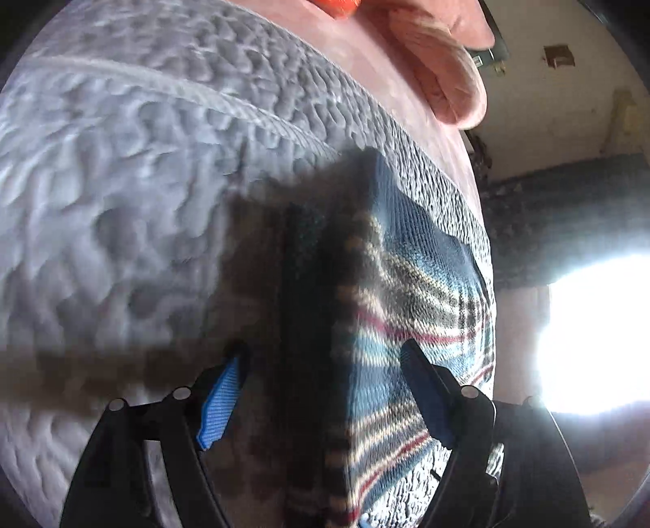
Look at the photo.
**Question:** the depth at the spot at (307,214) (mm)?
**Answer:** about 146 mm

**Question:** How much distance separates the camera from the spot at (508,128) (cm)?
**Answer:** about 134.4 cm

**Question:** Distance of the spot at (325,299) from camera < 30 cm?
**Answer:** yep

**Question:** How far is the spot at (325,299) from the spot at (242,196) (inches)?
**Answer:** about 2.9 in

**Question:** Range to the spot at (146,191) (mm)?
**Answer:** about 89 mm

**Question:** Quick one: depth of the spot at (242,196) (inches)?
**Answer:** about 5.0 in

